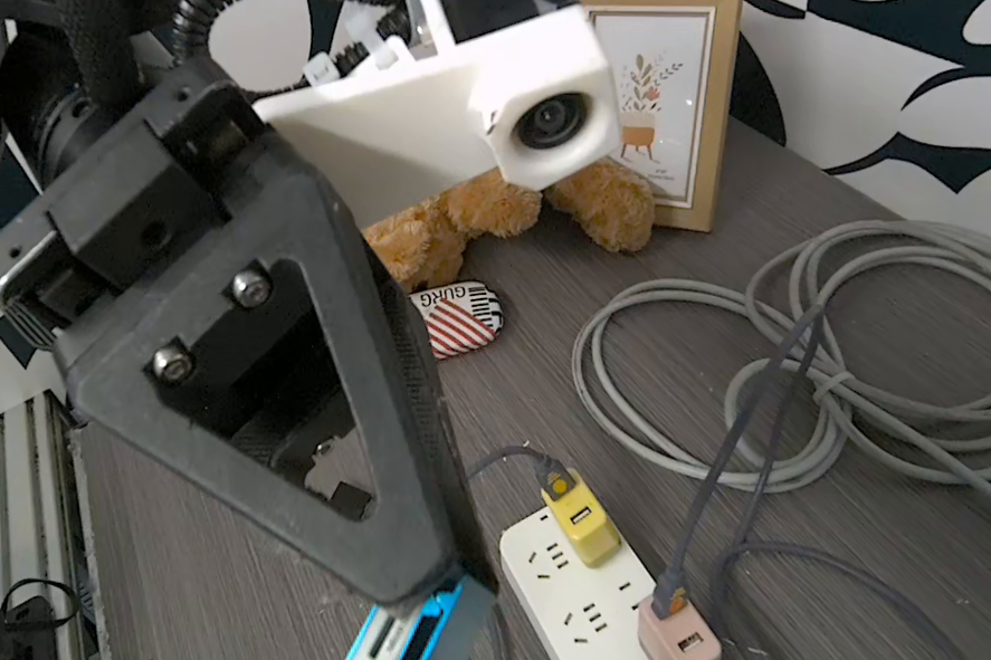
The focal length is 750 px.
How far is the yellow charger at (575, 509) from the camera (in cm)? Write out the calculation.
True size ~ 5.9 cm
Opposite edges: (552, 473), (607, 558)
Apparent size = sqrt((607 - 552)**2 + (558 - 473)**2) = 101 px
Distance from the camera = focal length * true size / apparent size = 750 * 5.9 / 101 = 43.8 cm
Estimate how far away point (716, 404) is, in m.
0.55
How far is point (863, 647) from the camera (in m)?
0.43
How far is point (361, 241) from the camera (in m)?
0.16
